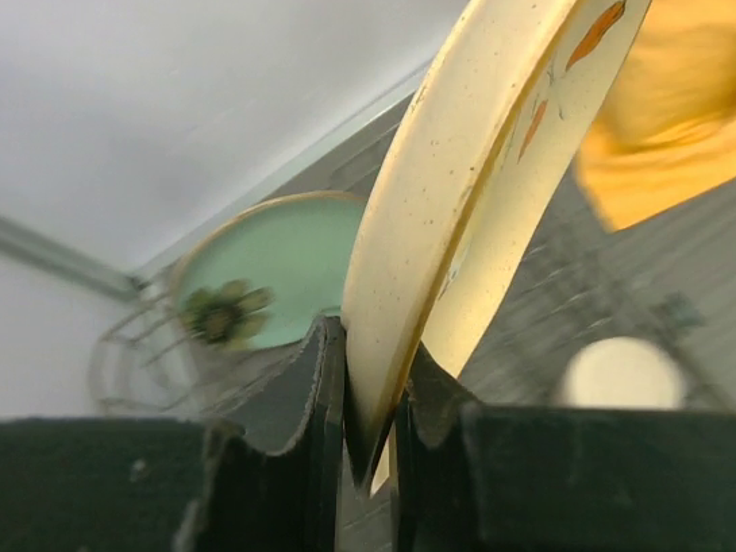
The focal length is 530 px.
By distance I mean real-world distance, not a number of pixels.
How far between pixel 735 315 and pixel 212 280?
1.408 ft

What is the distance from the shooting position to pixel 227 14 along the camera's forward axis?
0.489 metres

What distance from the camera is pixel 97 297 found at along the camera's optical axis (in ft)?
2.107

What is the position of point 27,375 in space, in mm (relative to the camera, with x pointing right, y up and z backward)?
(-306, -90, -479)

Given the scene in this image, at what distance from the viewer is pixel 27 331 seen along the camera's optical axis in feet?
1.672

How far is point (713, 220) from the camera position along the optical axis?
1.490 feet

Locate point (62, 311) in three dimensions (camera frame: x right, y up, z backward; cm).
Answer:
(-32.8, -3.8, -57.3)

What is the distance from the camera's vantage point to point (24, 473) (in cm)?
3.2

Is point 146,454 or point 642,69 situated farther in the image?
point 642,69

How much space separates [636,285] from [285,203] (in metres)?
0.310

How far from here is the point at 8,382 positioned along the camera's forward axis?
457 mm

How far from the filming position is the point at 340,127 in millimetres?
647

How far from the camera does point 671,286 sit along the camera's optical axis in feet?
1.469

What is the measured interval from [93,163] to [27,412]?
0.814 ft

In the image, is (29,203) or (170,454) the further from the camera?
(29,203)

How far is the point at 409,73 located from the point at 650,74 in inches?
11.36

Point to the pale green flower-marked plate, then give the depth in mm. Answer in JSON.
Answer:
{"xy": [276, 267], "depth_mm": 466}

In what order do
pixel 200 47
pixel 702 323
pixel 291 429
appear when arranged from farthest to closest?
pixel 200 47, pixel 702 323, pixel 291 429
